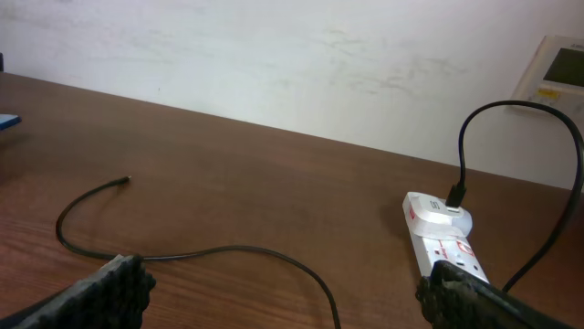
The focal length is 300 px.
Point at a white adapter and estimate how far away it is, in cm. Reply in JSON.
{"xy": [439, 223], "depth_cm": 34.1}
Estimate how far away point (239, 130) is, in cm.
59.9
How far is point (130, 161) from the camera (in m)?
0.441
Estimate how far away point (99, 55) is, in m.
0.618
